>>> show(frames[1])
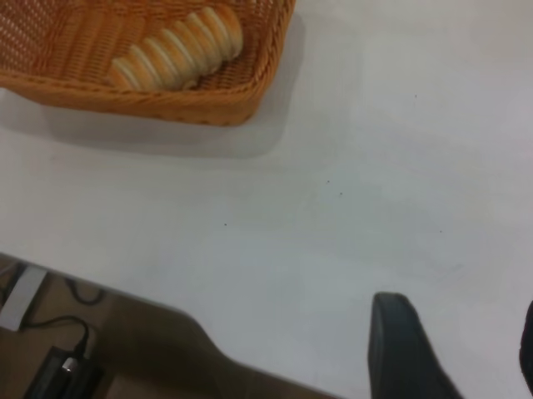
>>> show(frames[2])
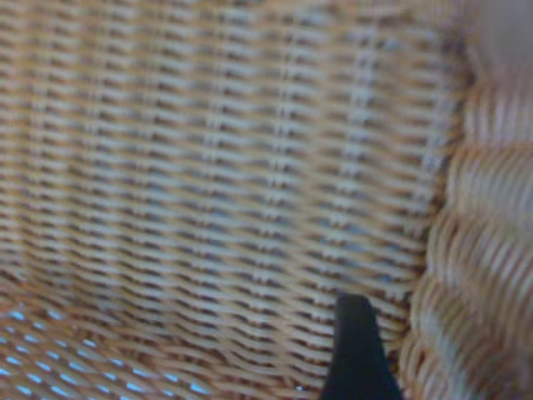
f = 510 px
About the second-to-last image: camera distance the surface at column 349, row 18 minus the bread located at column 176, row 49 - 9.1 cm
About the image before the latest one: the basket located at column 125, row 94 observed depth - 42.1 cm
